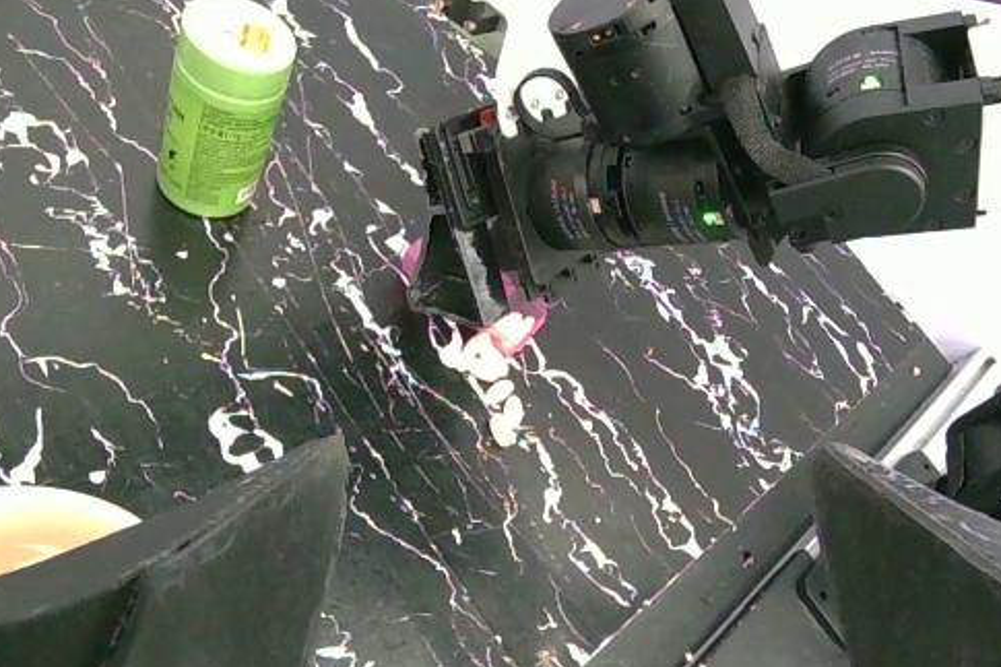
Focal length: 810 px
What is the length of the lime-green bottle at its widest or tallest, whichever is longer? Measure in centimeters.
11.4 cm
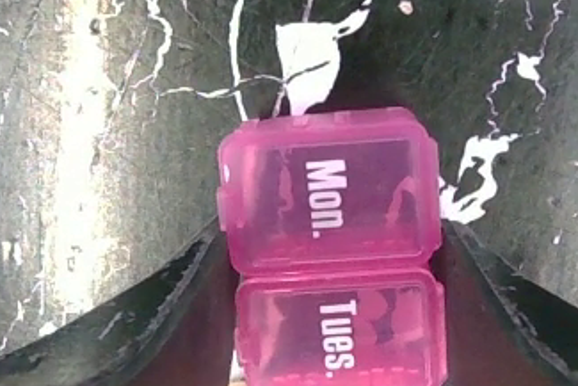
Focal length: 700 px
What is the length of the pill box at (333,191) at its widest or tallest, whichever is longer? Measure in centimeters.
4.1 cm
